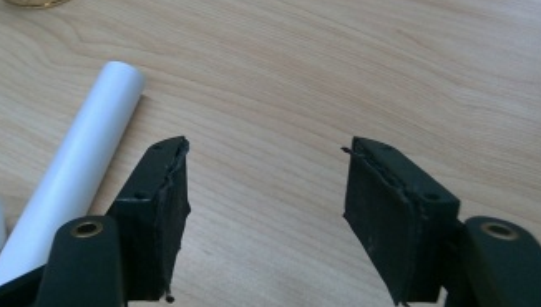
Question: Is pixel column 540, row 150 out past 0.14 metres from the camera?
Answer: Yep.

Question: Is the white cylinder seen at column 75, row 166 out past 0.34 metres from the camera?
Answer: Nope.

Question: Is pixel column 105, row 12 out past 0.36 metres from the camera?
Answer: Nope.

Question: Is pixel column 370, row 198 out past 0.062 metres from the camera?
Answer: Yep.

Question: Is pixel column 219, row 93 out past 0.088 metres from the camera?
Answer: Yep.

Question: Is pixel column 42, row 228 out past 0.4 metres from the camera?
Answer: Nope.

